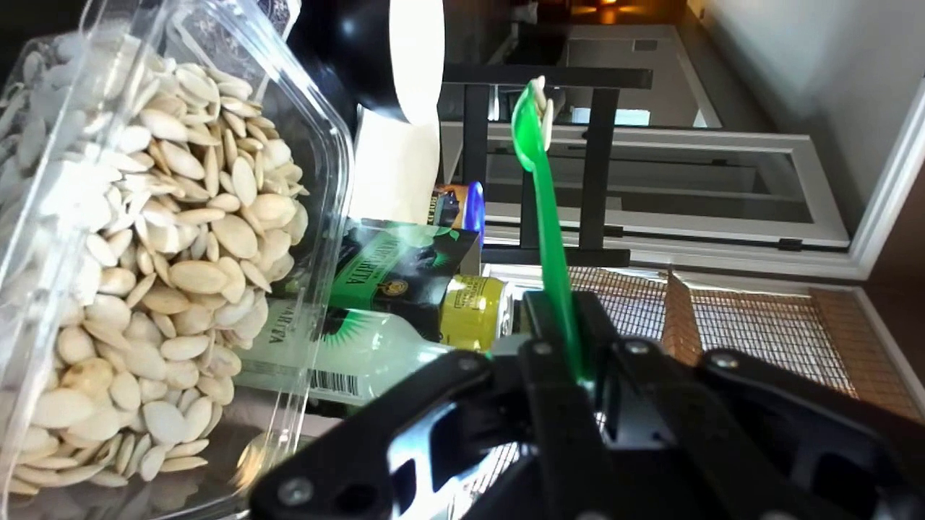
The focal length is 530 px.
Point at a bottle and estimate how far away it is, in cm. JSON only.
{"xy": [371, 349], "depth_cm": 25.8}
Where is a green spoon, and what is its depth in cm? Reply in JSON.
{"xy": [560, 284], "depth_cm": 16.1}
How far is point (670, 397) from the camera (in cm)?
10.0
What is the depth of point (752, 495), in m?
0.07
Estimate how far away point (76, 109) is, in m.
0.15
